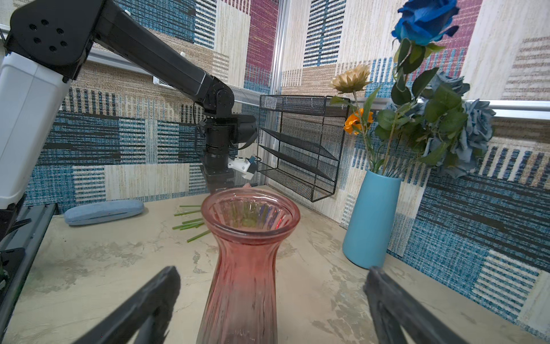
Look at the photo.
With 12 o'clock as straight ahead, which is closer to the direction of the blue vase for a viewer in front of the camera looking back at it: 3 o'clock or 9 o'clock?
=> 9 o'clock
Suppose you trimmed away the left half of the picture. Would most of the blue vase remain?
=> yes
